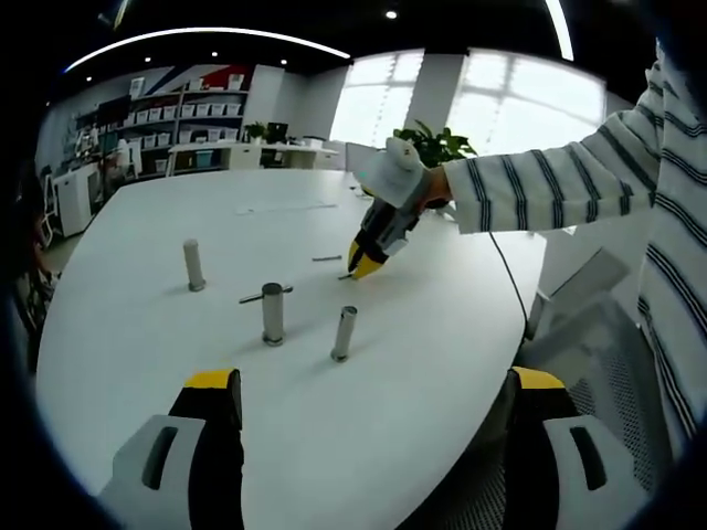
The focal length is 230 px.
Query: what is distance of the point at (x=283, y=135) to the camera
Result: 3219 millimeters.
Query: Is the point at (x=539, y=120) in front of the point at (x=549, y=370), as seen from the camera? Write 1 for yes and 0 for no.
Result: 0
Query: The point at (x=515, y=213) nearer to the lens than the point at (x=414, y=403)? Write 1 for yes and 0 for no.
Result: 0
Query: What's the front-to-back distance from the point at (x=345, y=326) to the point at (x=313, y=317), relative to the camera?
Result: 68 millimeters.
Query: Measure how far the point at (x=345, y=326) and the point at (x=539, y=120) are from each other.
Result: 2804 millimeters.
